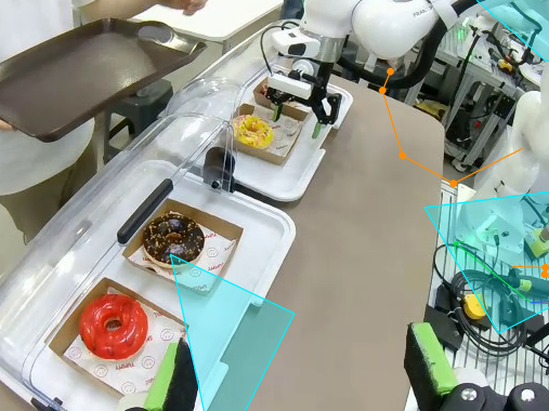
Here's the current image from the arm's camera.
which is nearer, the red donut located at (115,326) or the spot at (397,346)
The red donut located at (115,326).

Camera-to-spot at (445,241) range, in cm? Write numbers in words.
Ninety-four centimetres.

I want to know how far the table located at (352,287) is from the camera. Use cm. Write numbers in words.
Sixty-two centimetres.

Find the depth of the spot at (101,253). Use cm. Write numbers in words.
Thirty-seven centimetres.

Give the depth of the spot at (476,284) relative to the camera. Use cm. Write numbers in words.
Eighty-five centimetres.

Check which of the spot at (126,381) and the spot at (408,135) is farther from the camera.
The spot at (408,135).

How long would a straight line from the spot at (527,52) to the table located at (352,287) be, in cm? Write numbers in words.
Two hundred twenty-nine centimetres.

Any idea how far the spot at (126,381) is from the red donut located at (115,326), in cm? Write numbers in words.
Eight centimetres.

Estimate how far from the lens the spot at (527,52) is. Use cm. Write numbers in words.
One hundred ninety-eight centimetres.

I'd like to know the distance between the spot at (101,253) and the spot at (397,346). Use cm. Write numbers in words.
Forty-five centimetres.

